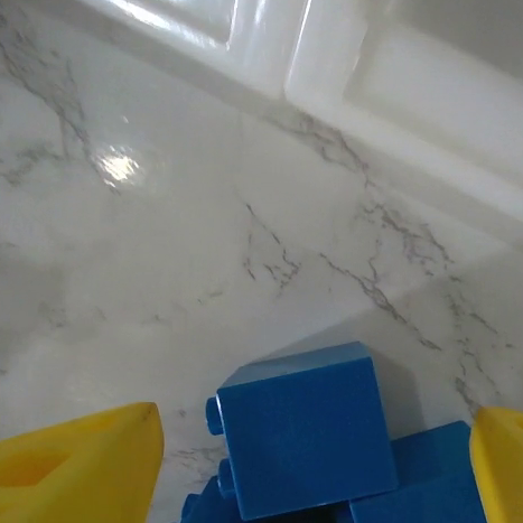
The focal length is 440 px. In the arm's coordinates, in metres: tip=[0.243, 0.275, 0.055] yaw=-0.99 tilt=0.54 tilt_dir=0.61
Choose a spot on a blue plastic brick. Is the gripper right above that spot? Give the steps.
Blue plastic brick: pixel (300, 417)
Going straight down, the gripper lands at: (318, 414)
Offset right in the picture ≈ -0.004 m
Offset up in the picture ≈ -0.001 m
Picture right, in the arm's axes = (cos(yaw), sin(yaw)) = (cos(-0.99), sin(-0.99)) = (0.549, -0.836)
Picture up, in the arm's axes = (-sin(yaw), cos(yaw)) = (0.836, 0.549)
Move = offset right · picture right + offset up · picture up = -0.004 · (0.549, -0.836) + (-0.001) · (0.836, 0.549) = (-0.003, 0.003) m
Goal = tip + move = (0.243, 0.275) + (-0.003, 0.003) = (0.240, 0.278) m
Distance to move = √((-0.003)² + 0.003²) = 0.004 m
Lined up (within 0.02 m)? 0.004 < 0.02, so yes
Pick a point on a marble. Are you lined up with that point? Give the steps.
Marble: pixel (159, 237)
Going straight down, the gripper lands at: (318, 414)
Offset right in the picture ≈ -0.051 m
Offset up in the picture ≈ 0.047 m
Picture right, in the arm's axes = (cos(yaw), sin(yaw)) = (cos(-0.99), sin(-0.99)) = (0.549, -0.836)
Picture up, in the arm's axes = (-sin(yaw), cos(yaw)) = (0.836, 0.549)
Move = offset right · picture right + offset up · picture up = -0.051 · (0.549, -0.836) + 0.047 · (0.836, 0.549) = (0.011, 0.068) m
Goal = tip + move = (0.243, 0.275) + (0.011, 0.068) = (0.254, 0.343) m
Distance to move = √(0.011² + 0.068²) = 0.069 m
Lined up (within 0.02 m)? 0.069 ≥ 0.02, so no
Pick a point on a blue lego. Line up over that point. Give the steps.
Blue lego: pixel (206, 506)
Going straight down, the gripper lands at: (318, 414)
Offset right in the picture ≈ -0.030 m
Offset up in the picture ≈ -0.027 m
Picture right, in the arm's axes = (cos(yaw), sin(yaw)) = (cos(-0.99), sin(-0.99)) = (0.549, -0.836)
Picture up, in the arm's axes = (-sin(yaw), cos(yaw)) = (0.836, 0.549)
Move = offset right · picture right + offset up · picture up = -0.030 · (0.549, -0.836) + (-0.027) · (0.836, 0.549) = (-0.039, 0.010) m
Goal = tip + move = (0.243, 0.275) + (-0.039, 0.010) = (0.204, 0.285) m
Distance to move = √((-0.039)² + 0.010²) = 0.040 m
Lined up to begin with (within 0.02 m)? 0.040 ≥ 0.02, so no
